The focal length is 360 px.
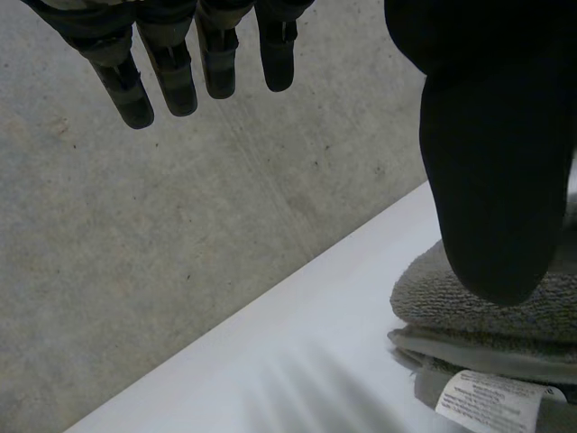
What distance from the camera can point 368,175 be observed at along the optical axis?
2.340 feet

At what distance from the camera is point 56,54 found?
54.8 cm

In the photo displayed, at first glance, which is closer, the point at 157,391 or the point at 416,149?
the point at 157,391

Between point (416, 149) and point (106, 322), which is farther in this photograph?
point (416, 149)

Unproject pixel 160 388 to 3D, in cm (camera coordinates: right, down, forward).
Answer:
(-18.7, 24.6, 51.2)

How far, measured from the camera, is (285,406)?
0.34 m

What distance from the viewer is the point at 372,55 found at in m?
0.71

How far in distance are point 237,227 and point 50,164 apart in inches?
12.24

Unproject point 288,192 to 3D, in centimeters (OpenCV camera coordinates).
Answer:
(-0.2, -5.0, 66.4)

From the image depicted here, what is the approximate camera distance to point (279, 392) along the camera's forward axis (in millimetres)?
360

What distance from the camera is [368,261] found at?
0.54 meters

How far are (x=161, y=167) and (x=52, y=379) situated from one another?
377 mm

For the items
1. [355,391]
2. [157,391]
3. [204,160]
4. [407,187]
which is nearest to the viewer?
[355,391]

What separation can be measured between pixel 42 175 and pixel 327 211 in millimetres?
482

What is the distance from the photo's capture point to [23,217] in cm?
53.8

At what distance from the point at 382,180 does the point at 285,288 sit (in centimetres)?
30.0

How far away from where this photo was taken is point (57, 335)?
553 millimetres

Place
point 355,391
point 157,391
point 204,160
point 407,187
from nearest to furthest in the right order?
point 355,391, point 157,391, point 204,160, point 407,187

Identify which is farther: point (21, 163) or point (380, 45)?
point (380, 45)

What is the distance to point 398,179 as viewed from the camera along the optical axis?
0.73 m

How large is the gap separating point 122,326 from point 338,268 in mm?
368

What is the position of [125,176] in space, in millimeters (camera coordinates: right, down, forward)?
(-269, -71, 580)

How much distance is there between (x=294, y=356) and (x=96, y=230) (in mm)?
382
